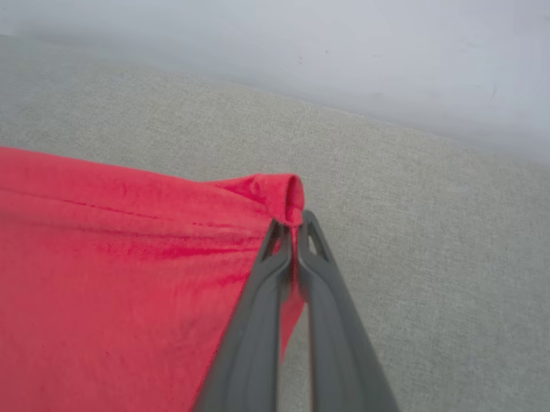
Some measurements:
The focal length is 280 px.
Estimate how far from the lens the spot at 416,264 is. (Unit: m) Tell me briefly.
The estimated depth of the spot at 416,264 from the camera is 0.217 meters.
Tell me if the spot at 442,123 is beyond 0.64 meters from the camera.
no
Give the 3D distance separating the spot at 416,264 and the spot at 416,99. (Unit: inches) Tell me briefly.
Going straight from the spot at 416,264 to the spot at 416,99 covers 11.6 inches.
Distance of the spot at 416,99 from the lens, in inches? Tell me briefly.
The range from the camera to the spot at 416,99 is 15.9 inches.
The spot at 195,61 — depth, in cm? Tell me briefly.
In camera coordinates, the spot at 195,61 has a depth of 49.3 centimeters.
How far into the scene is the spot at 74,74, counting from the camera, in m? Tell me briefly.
The z-distance from the camera to the spot at 74,74 is 0.348 meters.
